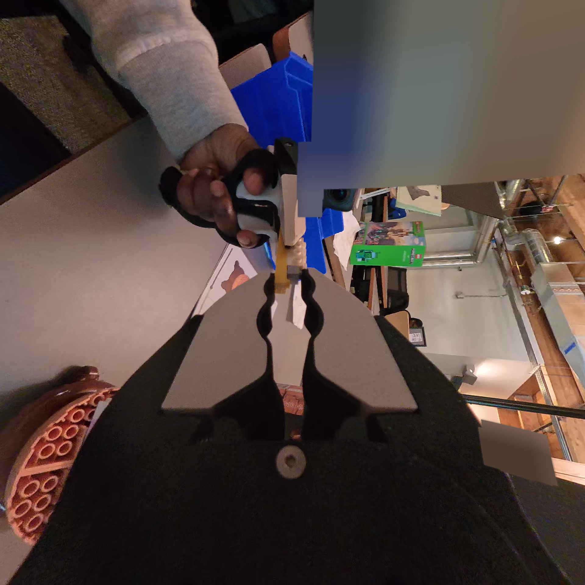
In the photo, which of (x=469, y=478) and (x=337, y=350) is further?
(x=337, y=350)

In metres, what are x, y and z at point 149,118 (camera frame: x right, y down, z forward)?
(-0.138, -0.168, 0.236)

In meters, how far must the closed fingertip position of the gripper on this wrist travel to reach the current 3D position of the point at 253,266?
0.27

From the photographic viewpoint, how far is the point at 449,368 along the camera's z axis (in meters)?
4.84

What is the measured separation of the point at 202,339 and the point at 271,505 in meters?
0.05

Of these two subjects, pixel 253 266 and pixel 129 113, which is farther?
pixel 253 266

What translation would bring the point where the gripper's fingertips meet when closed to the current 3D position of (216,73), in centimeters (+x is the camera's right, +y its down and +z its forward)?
(-6.4, -17.7, 6.7)

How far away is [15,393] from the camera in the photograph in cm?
15.4

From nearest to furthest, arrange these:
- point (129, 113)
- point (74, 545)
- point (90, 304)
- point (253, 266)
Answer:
point (74, 545)
point (90, 304)
point (129, 113)
point (253, 266)

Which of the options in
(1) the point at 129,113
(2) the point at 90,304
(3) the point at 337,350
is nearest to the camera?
(3) the point at 337,350

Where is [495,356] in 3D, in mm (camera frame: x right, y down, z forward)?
(3528, 1114, 4264)

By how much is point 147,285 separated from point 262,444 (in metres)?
0.23

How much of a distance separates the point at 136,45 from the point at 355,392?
0.28 meters

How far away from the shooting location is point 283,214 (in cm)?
15.3

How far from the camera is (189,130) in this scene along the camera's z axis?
213 mm

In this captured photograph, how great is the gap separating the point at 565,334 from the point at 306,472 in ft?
13.83

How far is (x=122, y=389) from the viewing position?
0.220ft

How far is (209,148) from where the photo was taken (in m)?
0.22

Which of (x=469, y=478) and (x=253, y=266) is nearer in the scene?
(x=469, y=478)

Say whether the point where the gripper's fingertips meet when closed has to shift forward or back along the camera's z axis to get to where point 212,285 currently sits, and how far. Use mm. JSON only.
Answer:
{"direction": "forward", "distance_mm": 173}

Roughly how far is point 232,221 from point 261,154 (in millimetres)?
54

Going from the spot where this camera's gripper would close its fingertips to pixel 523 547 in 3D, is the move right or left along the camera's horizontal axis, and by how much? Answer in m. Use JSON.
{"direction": "right", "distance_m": 0.041}

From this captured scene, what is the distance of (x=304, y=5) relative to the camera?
0.57 m

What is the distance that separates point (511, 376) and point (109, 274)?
20.001 feet

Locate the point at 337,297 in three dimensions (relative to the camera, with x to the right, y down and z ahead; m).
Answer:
(0.019, 0.002, 0.103)

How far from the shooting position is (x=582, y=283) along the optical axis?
315.0 cm

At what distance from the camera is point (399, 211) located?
473.1cm
